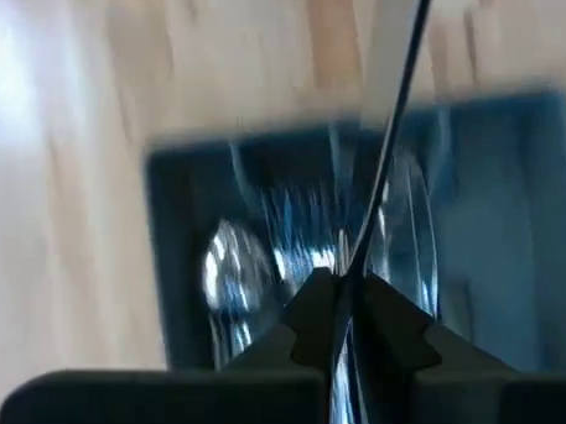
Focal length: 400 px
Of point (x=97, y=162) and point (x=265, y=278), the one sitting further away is point (x=97, y=162).
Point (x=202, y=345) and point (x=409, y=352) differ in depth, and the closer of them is point (x=409, y=352).
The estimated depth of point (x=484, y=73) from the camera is 24.3 cm.
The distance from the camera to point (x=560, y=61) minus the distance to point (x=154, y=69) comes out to -6.5 cm.
